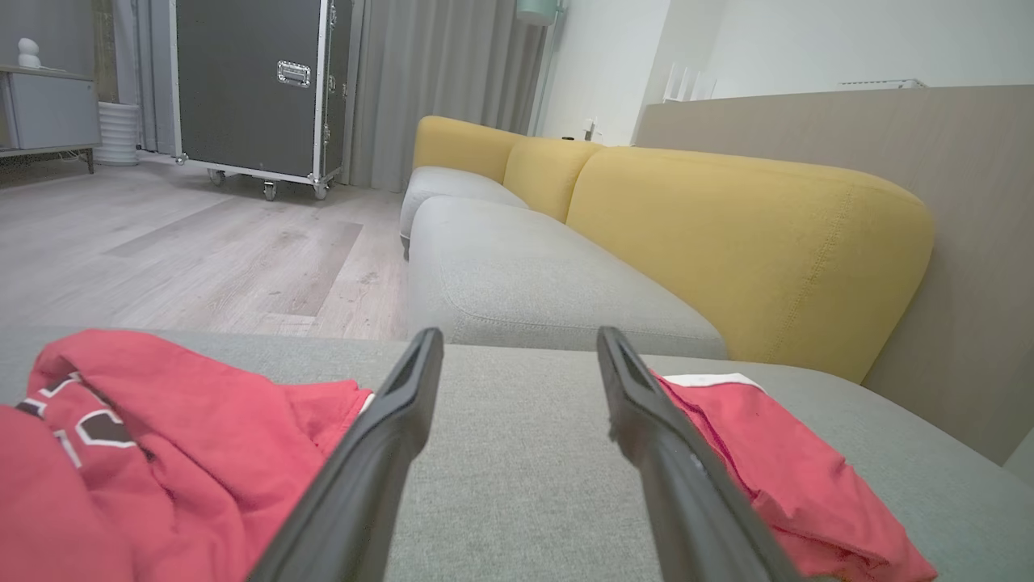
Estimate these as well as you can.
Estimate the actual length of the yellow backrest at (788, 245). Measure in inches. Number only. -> 42.9
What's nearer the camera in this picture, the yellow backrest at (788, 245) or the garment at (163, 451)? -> garment
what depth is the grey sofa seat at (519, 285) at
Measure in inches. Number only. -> 26.5
